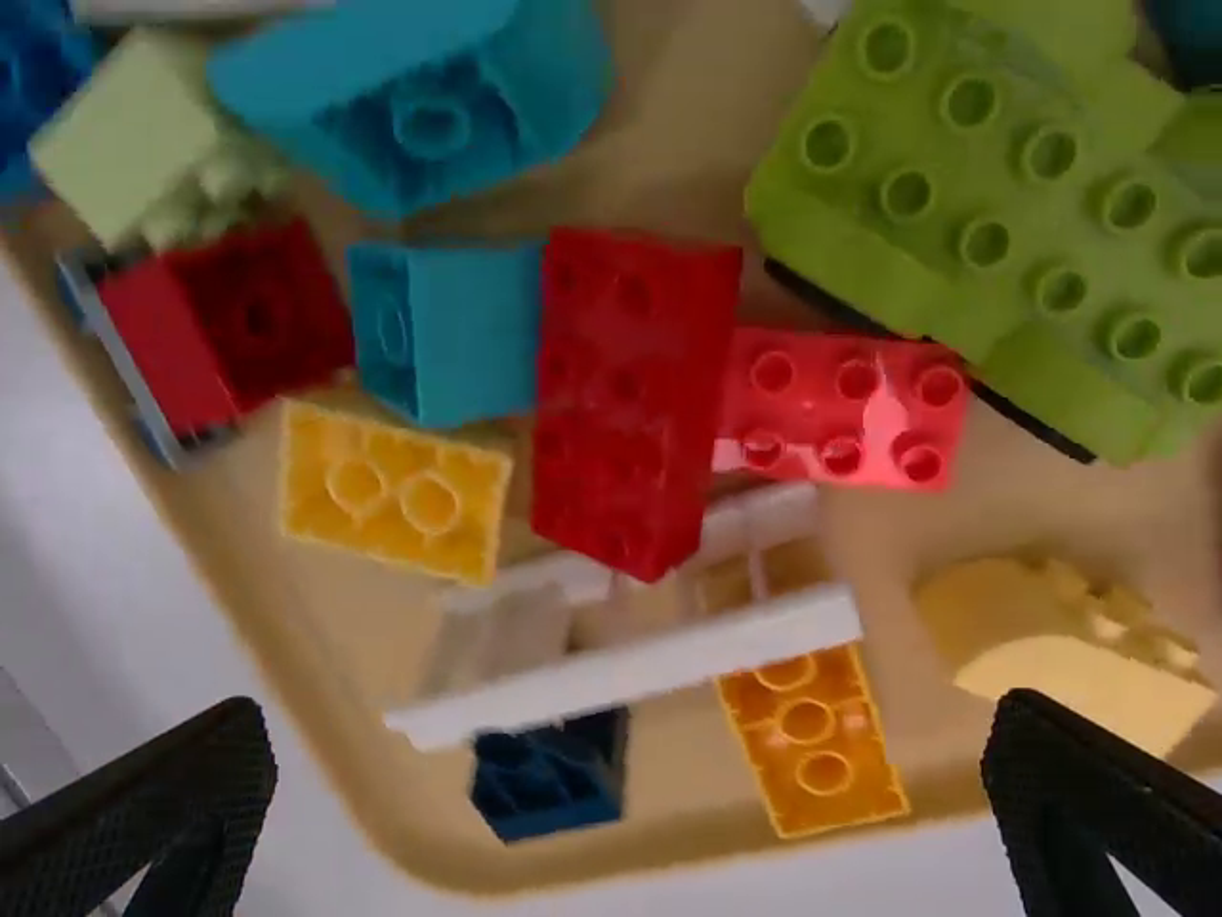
Can you tell me which is farther away, the glossy red brick at (x=634, y=402) or the dark navy block at (x=550, y=774)? Reply in plain English. -> The dark navy block is farther.
Quick question, how long is the yellow brick at (x=392, y=490)? Reply in plain English. -> I'd guess 0.047 m.
Distance of the small orange brick at (x=816, y=742) relative to the yellow brick at (x=392, y=490)? Reply in plain English. -> Around 0.109 m.
